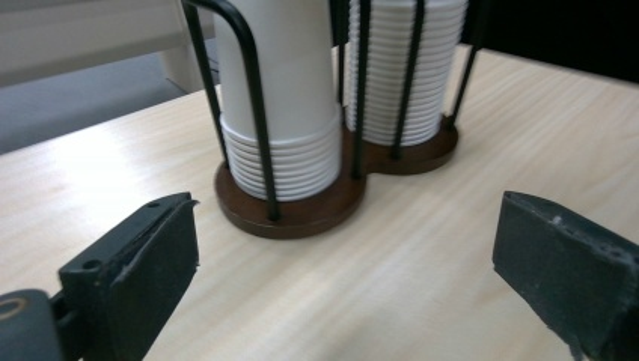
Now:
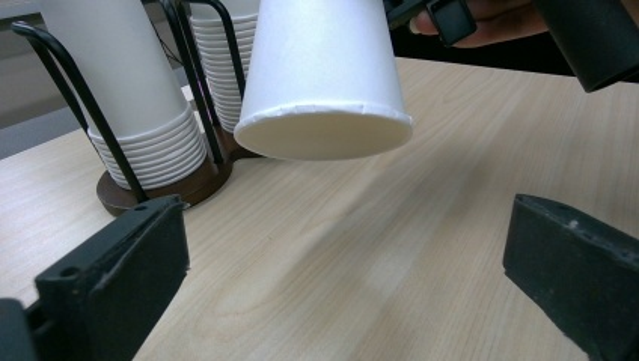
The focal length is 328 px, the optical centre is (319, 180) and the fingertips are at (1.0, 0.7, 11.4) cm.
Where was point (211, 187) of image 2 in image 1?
[349, 209]
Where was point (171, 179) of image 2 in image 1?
[305, 193]
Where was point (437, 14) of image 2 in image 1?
out of view
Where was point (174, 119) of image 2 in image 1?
[325, 127]
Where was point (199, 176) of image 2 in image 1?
[337, 195]
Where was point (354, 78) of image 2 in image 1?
out of view
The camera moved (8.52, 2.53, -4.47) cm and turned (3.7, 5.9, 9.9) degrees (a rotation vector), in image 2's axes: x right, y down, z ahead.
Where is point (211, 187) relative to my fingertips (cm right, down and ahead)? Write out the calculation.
In image 1: (349, 209)
Lens distortion: small
With the camera's turn undone = (349, 209) rotated by (-3.7, -5.9, -9.9) degrees = (322, 228)
Parallax in x = 322 − 211 = 111 px
Pixels from centre = 322 − 319 = 3 px
Depth = (focal length × move right − pixels from centre × move ahead) ÷ parallax = (328 × 8.52 − 3 × (-4.47)) ÷ 111 = (2794.56 − (-13.41)) ÷ 111 = 2807.97 ÷ 111 = 25.3 cm
Right of the camera = (x − centre x) × depth ÷ focal length = (211 − 319) × 25.3 ÷ 328 = -8.3 cm
Down from the camera = (y − centre y) × depth ÷ focal length = (187 − 180) × 25.3 ÷ 328 = 0.5 cm
Offset = (right, down, depth) − fingertips = (-8.3, 0.5, 25.3) − (1.0, 0.7, 11.4) = (-9.3, -0.2, 13.9) cm
Between the fingers? no
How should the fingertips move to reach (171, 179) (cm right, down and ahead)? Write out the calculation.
In image 1: (305, 193)
Lens distortion: small
With the camera's turn undone = (305, 193) rotated by (-3.7, -5.9, -9.9) degrees = (275, 220)
Parallax in x = 275 − 171 = 104 px
Pixels from centre = 275 − 319 = -44 px
Depth = (focal length × move right − pixels from centre × move ahead) ÷ parallax = (328 × 8.52 − (-44) × (-4.47)) ÷ 104 = (2794.56 − 196.68) ÷ 104 = 2597.88 ÷ 104 = 25.0 cm
Right of the camera = (x − centre x) × depth ÷ focal length = (171 − 319) × 25.0 ÷ 328 = -11.3 cm
Down from the camera = (y − centre y) × depth ÷ focal length = (179 − 180) × 25.0 ÷ 328 = -0.1 cm
Offset = (right, down, depth) − fingertips = (-11.3, -0.1, 25.0) − (1.0, 0.7, 11.4) = (-12.3, -0.8, 13.6) cm
Between the fingers? no
